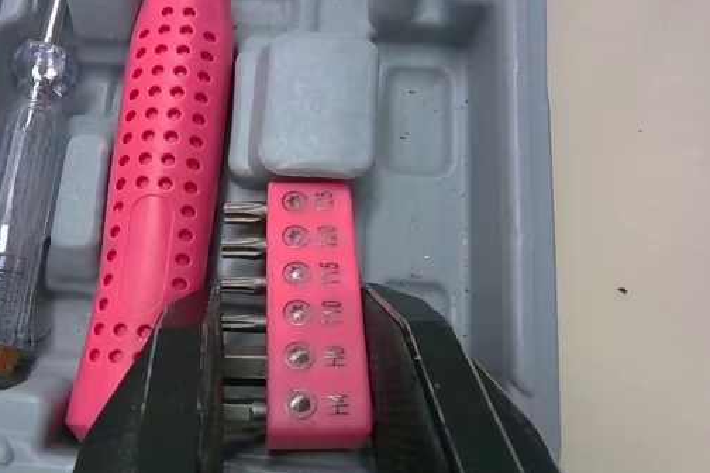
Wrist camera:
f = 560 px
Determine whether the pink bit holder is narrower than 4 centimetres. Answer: Yes
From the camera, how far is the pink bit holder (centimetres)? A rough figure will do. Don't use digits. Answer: Ten centimetres
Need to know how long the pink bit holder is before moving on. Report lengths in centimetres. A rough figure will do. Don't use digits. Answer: Five centimetres
